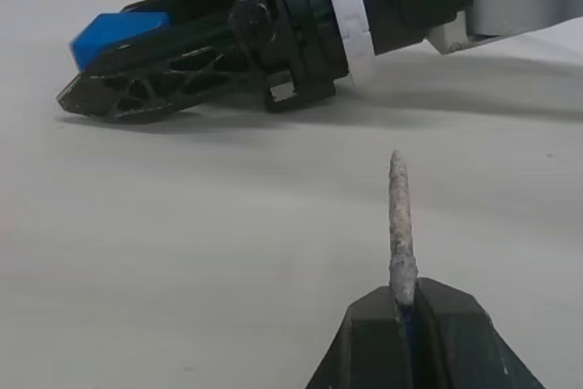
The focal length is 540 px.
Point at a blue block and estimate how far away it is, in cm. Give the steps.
Pixel: (110, 27)
Opposite edges: (73, 52), (147, 12)
Apparent size = sqrt((147 - 73)^2 + (52 - 12)^2) = 84 px
Physical size: about 3.0 cm
Distance = focal length * physical size / apparent size = 540 * 3.0 / 84 = 19.3 cm
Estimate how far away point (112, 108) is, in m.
0.195
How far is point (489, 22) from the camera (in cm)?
19.7
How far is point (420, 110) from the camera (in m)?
0.220
